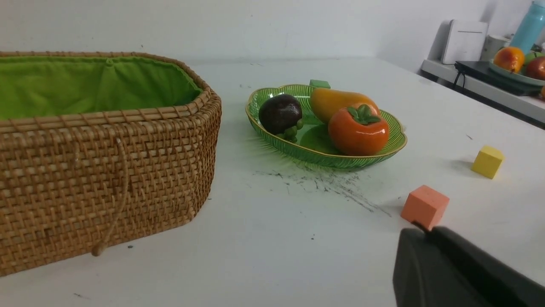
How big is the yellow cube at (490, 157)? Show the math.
Actual span ≈ 4.7 cm
Opposite edges: (482, 174), (495, 148)
Span in pixels = sqrt((495 - 482)^2 + (174 - 148)^2) = 29 px
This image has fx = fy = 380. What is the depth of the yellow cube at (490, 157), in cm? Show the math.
Depth = focal length * actual span / span in pixels = 380 * 4.7 / 29 = 61.6 cm
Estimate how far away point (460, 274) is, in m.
0.091
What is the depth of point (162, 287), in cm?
31.7
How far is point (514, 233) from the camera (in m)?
0.477
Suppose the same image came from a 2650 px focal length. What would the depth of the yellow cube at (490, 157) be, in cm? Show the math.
Depth = focal length * actual span / span in pixels = 2650 * 4.7 / 29 = 429.5 cm
